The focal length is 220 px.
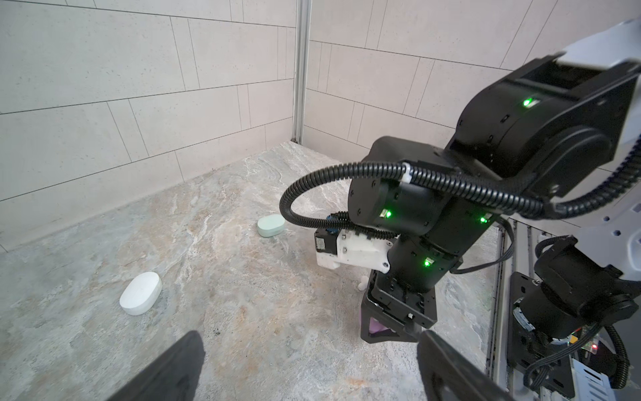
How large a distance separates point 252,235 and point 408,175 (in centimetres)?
36.1

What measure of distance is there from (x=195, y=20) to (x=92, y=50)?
0.687 ft

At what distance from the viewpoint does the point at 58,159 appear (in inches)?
16.50

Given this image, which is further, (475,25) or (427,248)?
(475,25)

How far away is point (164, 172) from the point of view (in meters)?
0.58

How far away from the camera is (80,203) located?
46.9cm

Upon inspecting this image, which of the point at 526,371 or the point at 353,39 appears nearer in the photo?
the point at 526,371

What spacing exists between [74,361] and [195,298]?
0.449 feet

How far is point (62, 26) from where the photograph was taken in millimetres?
362

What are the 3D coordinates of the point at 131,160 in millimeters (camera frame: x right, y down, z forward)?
(-410, -105, 510)

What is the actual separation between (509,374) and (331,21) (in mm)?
836

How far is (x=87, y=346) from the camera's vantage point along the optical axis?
279 millimetres

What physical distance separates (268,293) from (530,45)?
2.196 ft

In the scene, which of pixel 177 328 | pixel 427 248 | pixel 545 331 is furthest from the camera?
pixel 545 331

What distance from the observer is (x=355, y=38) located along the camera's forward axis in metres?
0.64

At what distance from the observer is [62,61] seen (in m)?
0.38

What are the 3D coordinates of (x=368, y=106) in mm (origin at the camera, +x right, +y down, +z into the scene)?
(176, -300, 697)

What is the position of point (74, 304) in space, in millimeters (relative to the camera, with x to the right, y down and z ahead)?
(-335, 125, 315)

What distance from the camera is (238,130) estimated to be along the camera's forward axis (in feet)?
2.29

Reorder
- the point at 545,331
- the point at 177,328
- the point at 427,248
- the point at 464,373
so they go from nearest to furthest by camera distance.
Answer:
the point at 464,373 → the point at 427,248 → the point at 177,328 → the point at 545,331

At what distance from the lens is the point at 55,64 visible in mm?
372

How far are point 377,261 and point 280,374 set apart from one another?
0.18 metres

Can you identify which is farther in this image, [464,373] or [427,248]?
[427,248]
